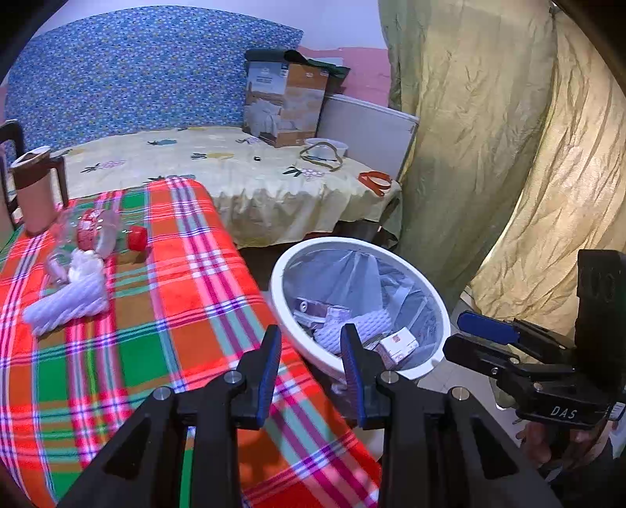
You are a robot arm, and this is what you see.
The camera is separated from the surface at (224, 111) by 1.217 m.
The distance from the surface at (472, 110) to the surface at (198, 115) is 1.440 m.
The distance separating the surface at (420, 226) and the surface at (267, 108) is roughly 1.015 m.
